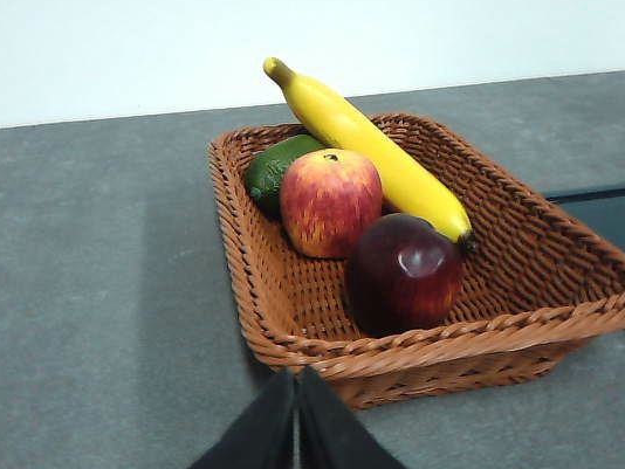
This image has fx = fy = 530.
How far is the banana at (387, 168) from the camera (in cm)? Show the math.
Real size ≈ 18.9 cm
Endpoints: (265, 60), (462, 235)
Size in the image = √((462 − 265)² + (235 − 60)²) = 264 px
Distance from the camera = focal length × real size / size in the image = 530 × 18.9 / 264 = 37.9 cm
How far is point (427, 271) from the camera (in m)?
0.27
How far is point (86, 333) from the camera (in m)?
0.32
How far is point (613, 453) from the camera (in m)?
0.25
